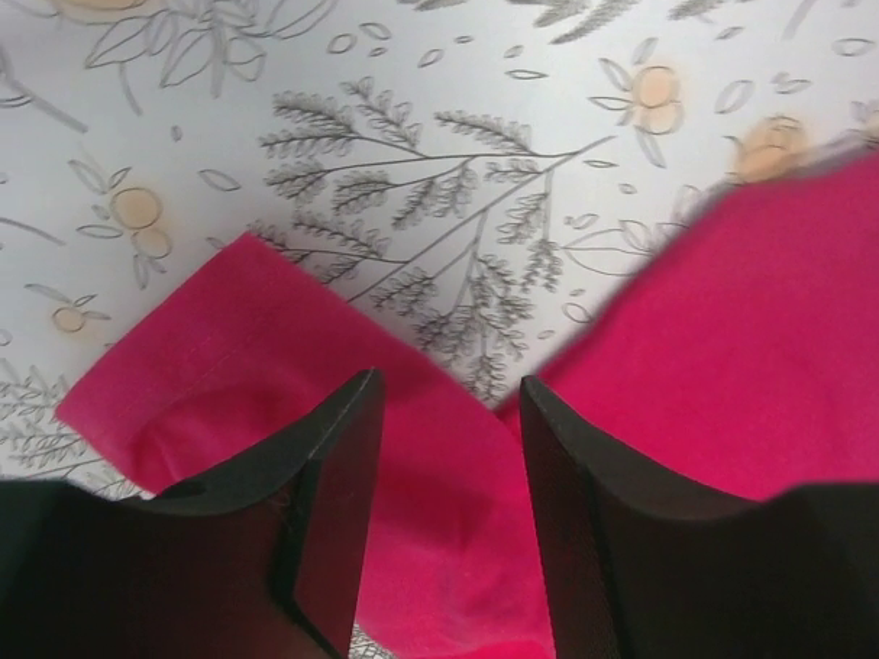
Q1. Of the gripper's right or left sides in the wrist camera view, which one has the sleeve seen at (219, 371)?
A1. Left.

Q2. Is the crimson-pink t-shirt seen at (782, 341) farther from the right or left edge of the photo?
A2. Left.

